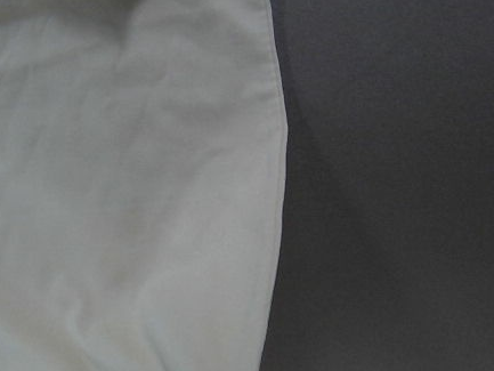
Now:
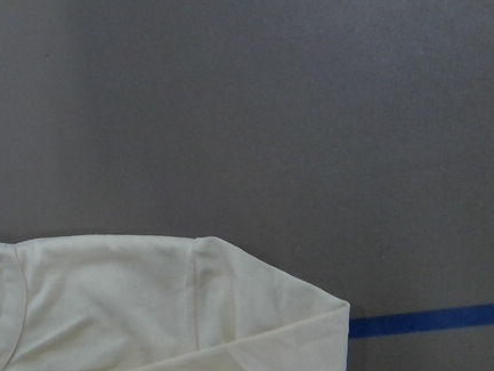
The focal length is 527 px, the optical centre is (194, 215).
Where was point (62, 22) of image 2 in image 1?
out of view
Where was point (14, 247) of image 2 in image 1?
out of view
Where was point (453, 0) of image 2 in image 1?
out of view
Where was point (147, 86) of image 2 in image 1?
out of view
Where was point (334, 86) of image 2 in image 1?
out of view
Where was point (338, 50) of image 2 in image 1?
out of view
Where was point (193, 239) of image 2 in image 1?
out of view
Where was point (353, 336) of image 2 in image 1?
out of view
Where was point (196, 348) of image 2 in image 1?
out of view
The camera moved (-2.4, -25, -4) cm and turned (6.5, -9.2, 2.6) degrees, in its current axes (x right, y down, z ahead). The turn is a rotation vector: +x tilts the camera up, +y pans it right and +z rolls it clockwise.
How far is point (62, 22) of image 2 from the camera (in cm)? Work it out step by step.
In image 1: out of view, so can't triangulate
Depth ≈ 32.7 cm
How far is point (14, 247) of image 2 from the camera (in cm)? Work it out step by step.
In image 1: out of view, so can't triangulate
Depth ≈ 32.4 cm
